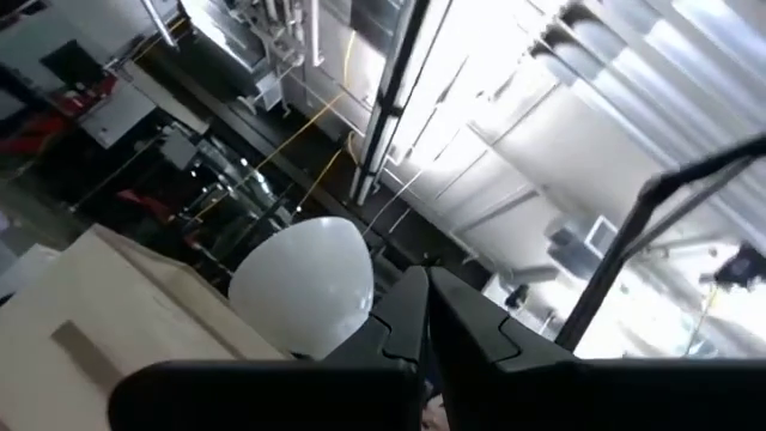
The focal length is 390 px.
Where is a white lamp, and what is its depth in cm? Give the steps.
Location: (302, 280)
Endpoints: (261, 333), (359, 235)
Size in the image = √((359 − 261)² + (333 − 235)²) = 139 px
Real size ≈ 11.5 cm
Depth = focal length × real size ÷ size in the image = 390 × 11.5 ÷ 139 = 32.3 cm
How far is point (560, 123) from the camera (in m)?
3.004
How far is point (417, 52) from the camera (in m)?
2.093
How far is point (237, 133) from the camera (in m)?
5.282
